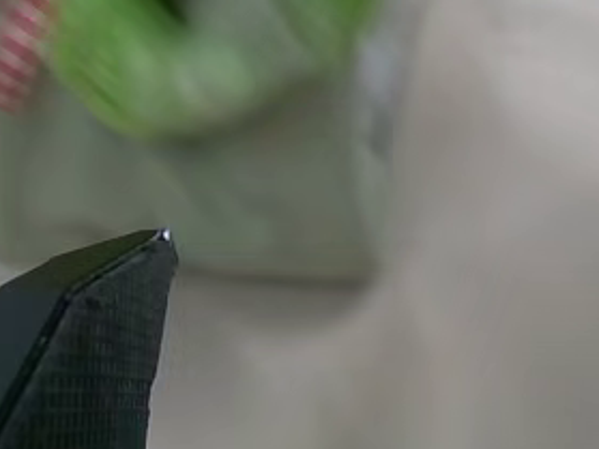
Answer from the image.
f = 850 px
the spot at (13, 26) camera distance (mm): 166
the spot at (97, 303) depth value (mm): 82
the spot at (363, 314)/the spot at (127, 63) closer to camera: spot at (127, 63)
